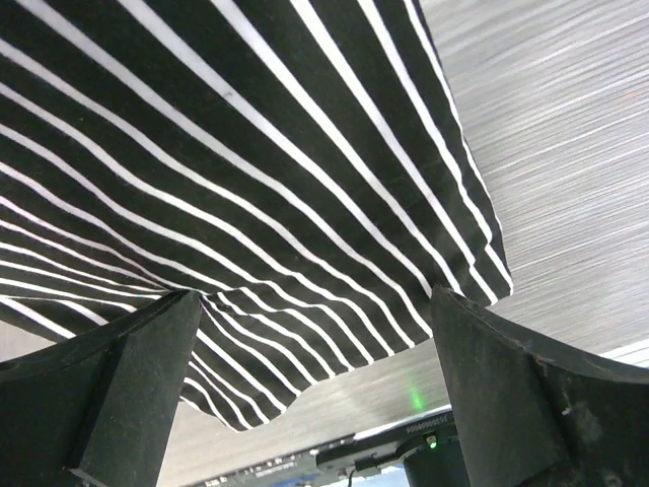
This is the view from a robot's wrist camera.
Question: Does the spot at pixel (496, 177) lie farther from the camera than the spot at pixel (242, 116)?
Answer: yes

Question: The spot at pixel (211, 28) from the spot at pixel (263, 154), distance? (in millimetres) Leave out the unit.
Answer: 35

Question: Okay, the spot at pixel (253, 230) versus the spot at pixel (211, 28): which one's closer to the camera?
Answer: spot at pixel (211, 28)

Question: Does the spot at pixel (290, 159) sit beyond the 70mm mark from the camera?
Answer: yes

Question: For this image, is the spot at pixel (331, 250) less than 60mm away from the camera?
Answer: no

